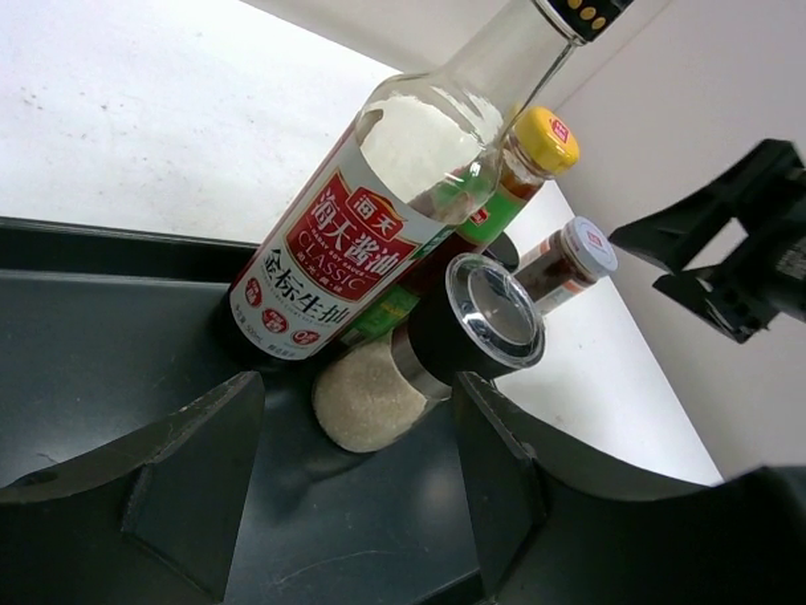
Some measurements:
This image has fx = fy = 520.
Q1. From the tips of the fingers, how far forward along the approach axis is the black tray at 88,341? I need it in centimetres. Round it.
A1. 7

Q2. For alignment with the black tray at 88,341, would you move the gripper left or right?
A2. left

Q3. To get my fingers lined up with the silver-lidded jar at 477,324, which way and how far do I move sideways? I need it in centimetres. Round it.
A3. 5 right

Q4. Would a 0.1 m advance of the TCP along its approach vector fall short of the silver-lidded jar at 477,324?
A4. No.

